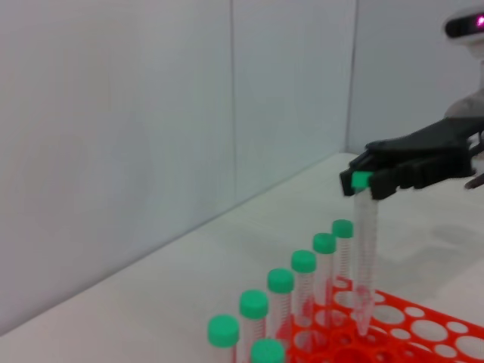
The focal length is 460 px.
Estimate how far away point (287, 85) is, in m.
0.771
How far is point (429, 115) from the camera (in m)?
0.877
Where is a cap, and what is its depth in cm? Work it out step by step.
Location: (222, 329)
Edges: (223, 314), (223, 347)
Span in the image = 347 - 314 = 33 px
True span: about 2.1 cm
Depth = focal length * true span / span in the image = 460 * 2.1 / 33 = 29.3 cm
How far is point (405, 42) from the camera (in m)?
0.862
